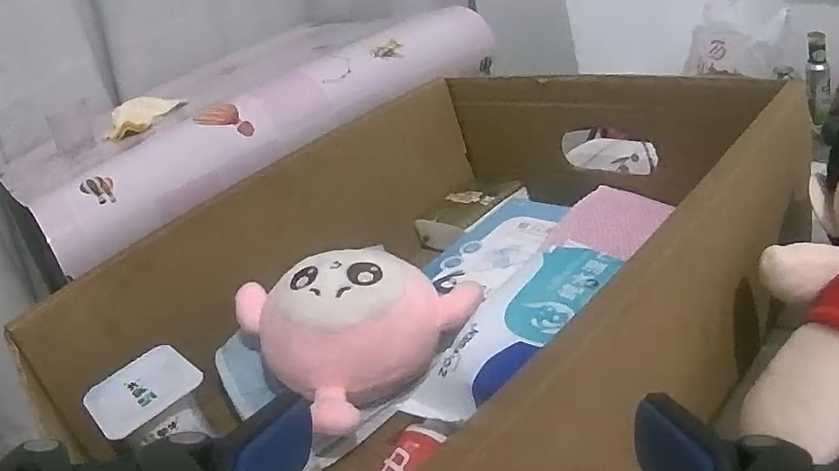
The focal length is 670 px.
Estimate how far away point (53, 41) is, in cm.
107.6
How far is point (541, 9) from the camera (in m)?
1.415
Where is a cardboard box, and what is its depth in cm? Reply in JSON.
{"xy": [577, 417], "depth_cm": 18.4}
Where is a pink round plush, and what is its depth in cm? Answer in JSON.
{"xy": [346, 328], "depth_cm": 31.0}
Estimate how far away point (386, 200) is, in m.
0.473
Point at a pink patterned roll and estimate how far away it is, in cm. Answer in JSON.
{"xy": [248, 122], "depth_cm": 83.7}
